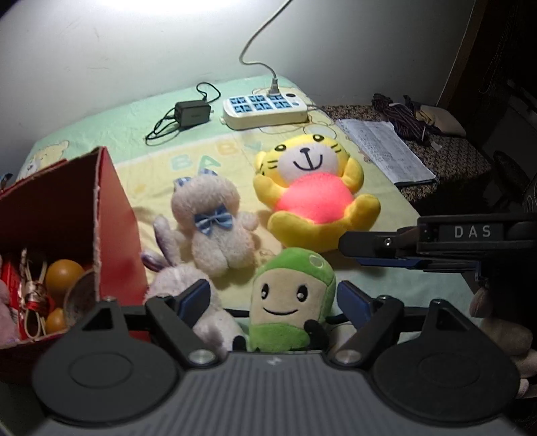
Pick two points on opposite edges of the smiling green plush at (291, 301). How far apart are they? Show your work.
Physical size ≈ 7.0 cm
Edge pixels: (251, 297), (332, 305)
Apparent size = √((332 - 251)² + (305 - 297)²) = 81 px
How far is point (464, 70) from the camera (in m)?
0.773
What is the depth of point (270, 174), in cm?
30.8
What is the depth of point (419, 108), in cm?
87.0
